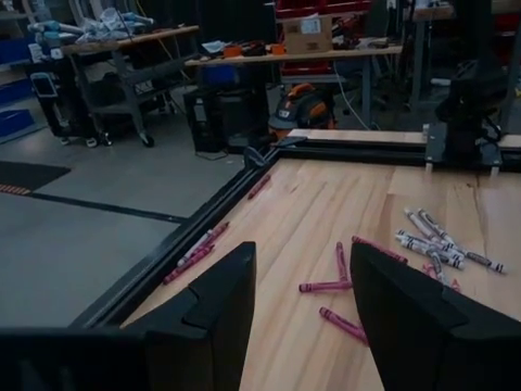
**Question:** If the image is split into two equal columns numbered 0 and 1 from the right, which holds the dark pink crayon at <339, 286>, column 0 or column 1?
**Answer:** Column 0.

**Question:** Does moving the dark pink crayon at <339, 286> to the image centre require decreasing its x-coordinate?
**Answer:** Yes.

